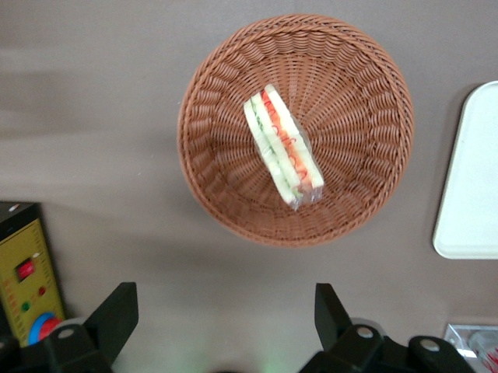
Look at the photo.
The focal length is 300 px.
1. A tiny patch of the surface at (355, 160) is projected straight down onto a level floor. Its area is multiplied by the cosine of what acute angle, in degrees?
2 deg
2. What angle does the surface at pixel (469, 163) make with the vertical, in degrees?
89 deg
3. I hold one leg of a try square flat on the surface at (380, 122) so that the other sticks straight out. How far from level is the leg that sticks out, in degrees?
29 deg
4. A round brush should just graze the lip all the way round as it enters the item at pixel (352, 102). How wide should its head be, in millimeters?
273 mm
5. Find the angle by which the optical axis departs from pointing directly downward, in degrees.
20 deg
